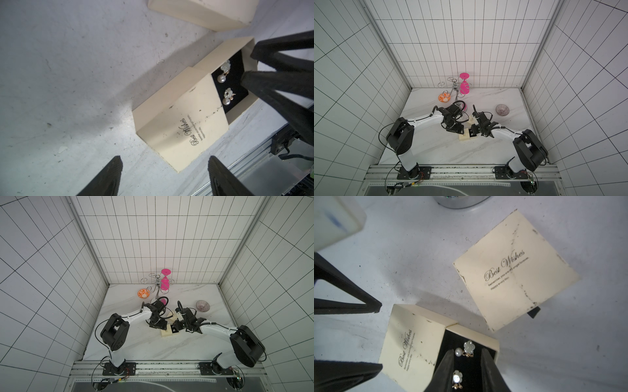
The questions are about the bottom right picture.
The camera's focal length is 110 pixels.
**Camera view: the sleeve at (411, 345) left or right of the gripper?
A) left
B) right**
A)

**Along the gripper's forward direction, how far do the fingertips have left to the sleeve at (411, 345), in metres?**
0.023 m

